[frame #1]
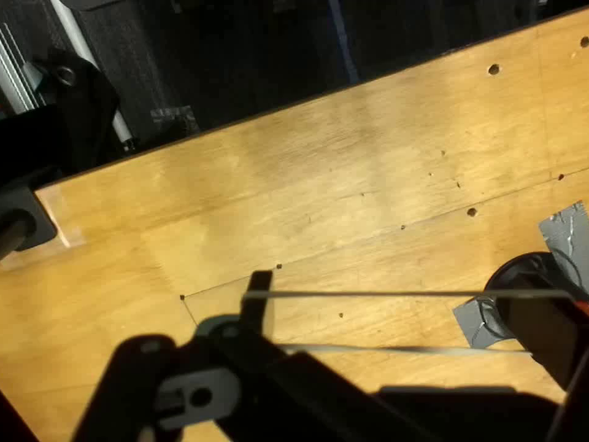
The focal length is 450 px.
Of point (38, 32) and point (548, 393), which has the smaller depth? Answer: Point (548, 393).
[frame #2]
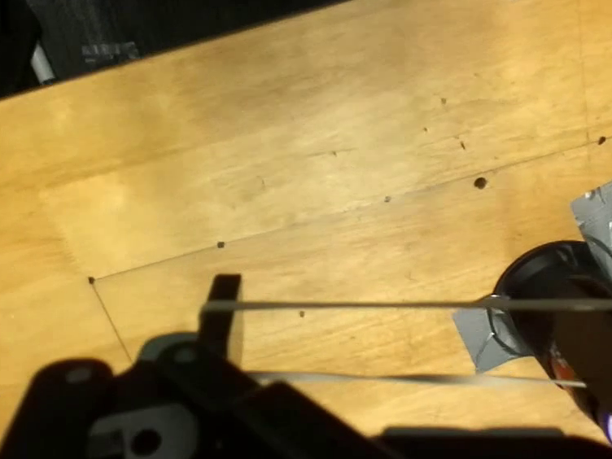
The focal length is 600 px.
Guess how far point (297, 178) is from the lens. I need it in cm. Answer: About 42.8 cm.
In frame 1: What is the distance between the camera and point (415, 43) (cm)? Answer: About 113.9 cm.
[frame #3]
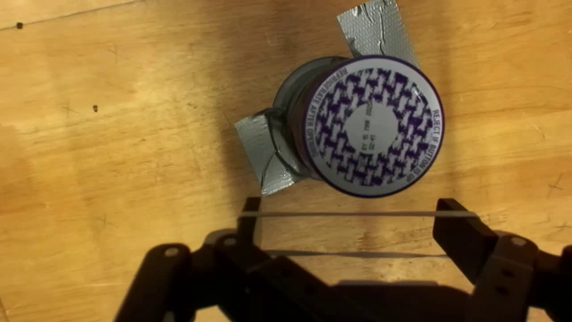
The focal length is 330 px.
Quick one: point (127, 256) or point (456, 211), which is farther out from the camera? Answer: Point (127, 256).
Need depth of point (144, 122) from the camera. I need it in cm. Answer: About 28.4 cm.
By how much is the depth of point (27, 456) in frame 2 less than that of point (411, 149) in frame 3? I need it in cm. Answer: 6.5 cm.
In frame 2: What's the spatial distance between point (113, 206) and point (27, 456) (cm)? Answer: About 35.6 cm.
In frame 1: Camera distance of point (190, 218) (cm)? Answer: About 42.4 cm.
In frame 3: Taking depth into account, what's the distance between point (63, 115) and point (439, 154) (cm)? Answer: About 32.8 cm.
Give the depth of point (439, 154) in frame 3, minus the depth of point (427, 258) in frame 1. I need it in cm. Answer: -16.3 cm.
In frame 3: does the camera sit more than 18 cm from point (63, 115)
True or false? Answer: True.
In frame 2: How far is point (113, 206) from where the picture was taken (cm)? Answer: About 42.6 cm.
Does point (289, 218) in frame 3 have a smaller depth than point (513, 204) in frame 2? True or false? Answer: True.
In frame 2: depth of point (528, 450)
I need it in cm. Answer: About 9.5 cm.
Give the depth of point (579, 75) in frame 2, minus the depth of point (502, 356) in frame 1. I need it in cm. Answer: -9.2 cm.
